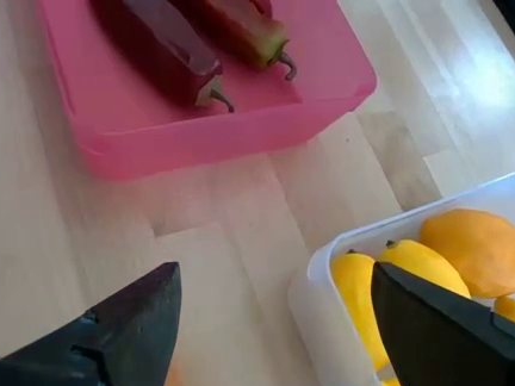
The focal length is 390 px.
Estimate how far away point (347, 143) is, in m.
0.31
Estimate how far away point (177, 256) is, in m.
0.24
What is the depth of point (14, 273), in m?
0.21
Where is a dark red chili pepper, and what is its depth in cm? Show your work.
Position in the image: (149, 31)
Edge pixels: (143, 74), (191, 26)
Size in the image = sqrt((191 - 143)^2 + (74 - 26)^2) = 68 px
True size ≈ 4.5 cm
Depth = focal length * true size / size in the image = 390 * 4.5 / 68 = 25.8 cm
